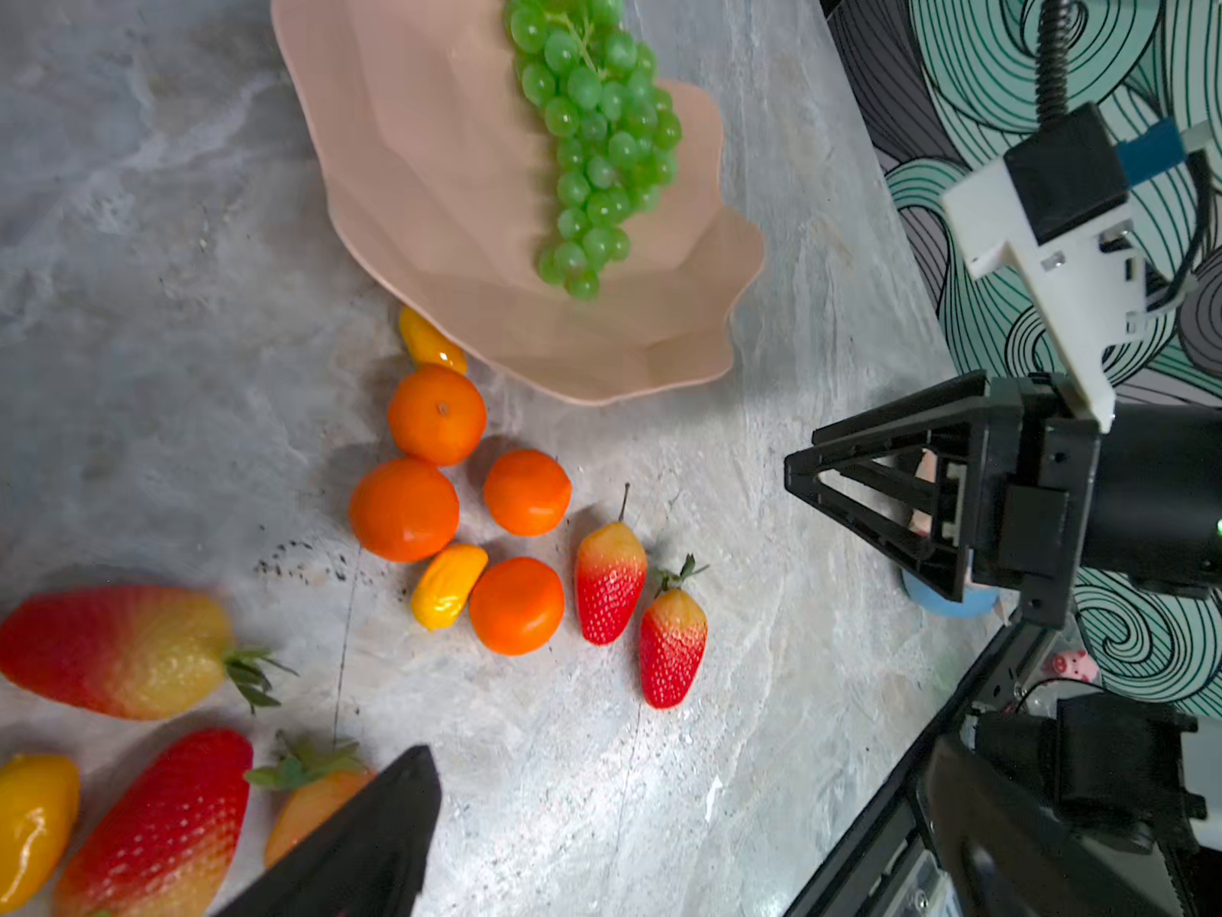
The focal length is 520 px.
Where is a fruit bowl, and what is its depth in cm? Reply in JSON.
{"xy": [434, 147], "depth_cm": 27.8}
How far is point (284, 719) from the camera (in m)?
0.205
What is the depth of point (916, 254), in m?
0.672
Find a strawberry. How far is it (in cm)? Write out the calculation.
Position in the image: (150, 867)
Edges: (117, 802), (221, 882)
Size in pixels = √((221 - 117)² + (882 - 802)²) = 131 px
True size ≈ 4.0 cm
Depth = focal length · true size / size in pixels = 520 · 4.0 / 131 = 15.9 cm
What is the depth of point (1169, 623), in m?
0.586
